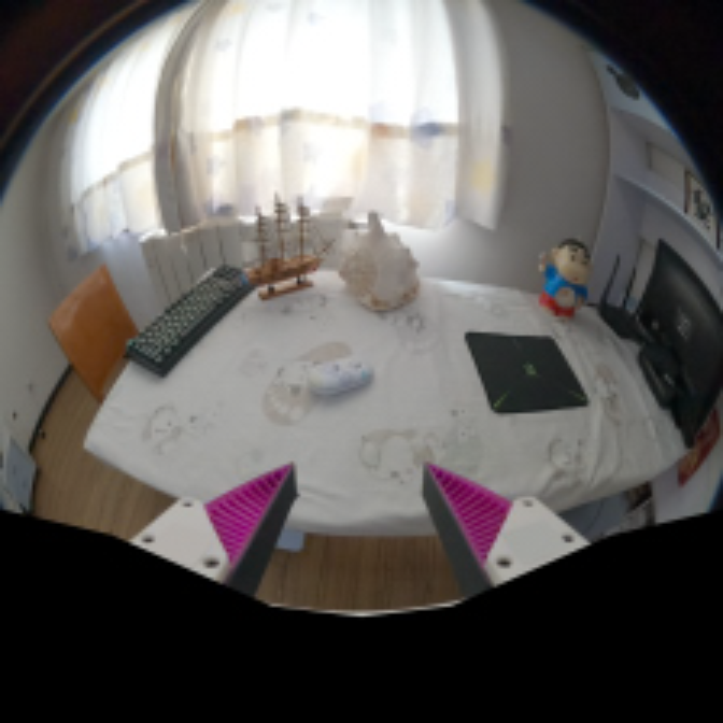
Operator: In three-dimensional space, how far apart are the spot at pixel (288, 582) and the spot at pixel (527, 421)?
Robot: 97.7 cm
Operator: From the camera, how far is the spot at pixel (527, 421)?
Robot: 39.8 cm
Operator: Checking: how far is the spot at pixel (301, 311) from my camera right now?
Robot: 58.4 cm
